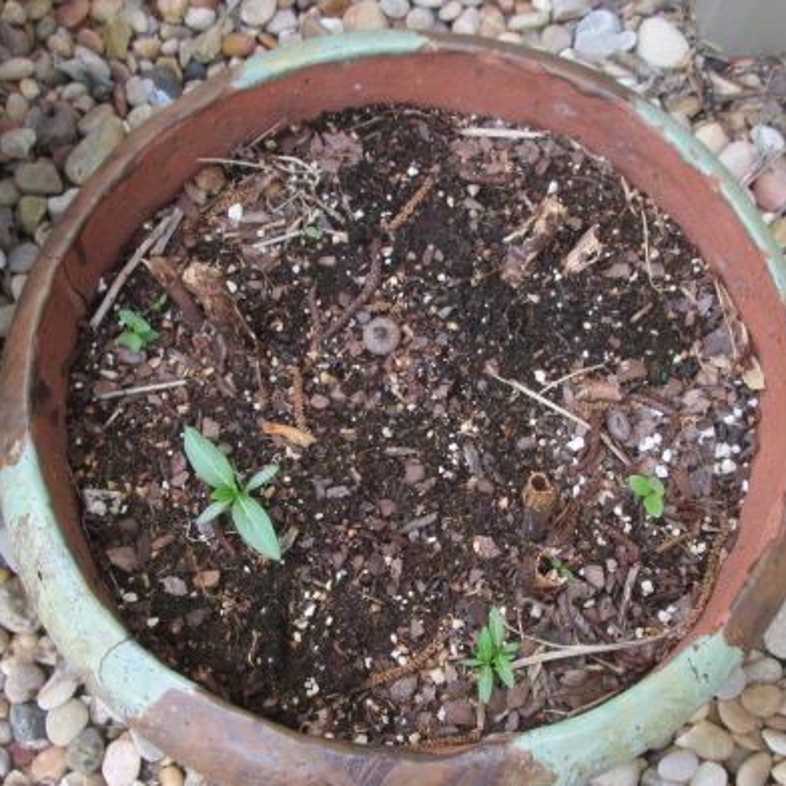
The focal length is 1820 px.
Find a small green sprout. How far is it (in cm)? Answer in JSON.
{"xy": [233, 494], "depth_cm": 91.1}
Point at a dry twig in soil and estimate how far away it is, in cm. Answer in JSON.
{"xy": [137, 259], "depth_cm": 95.6}
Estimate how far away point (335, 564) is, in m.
0.937
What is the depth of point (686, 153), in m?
0.934
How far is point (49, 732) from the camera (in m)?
1.022
